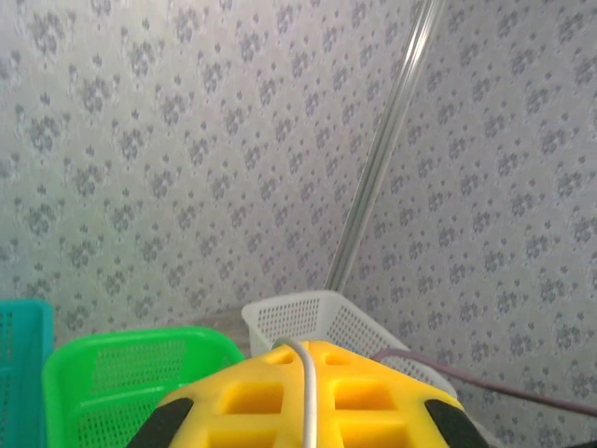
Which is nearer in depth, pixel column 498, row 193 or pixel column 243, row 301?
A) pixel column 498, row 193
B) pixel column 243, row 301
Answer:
A
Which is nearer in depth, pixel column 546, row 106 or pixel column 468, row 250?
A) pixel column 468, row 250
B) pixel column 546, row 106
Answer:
B
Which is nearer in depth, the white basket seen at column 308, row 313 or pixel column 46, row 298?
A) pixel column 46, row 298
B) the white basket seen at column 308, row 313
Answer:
A
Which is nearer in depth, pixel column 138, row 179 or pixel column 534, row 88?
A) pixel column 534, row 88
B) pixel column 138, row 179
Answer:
B
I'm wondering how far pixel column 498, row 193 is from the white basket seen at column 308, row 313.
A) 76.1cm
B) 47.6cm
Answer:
B
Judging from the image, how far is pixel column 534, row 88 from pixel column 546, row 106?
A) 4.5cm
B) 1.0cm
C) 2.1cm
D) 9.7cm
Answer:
A
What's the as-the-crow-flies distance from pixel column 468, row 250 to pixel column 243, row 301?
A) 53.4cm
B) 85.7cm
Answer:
A
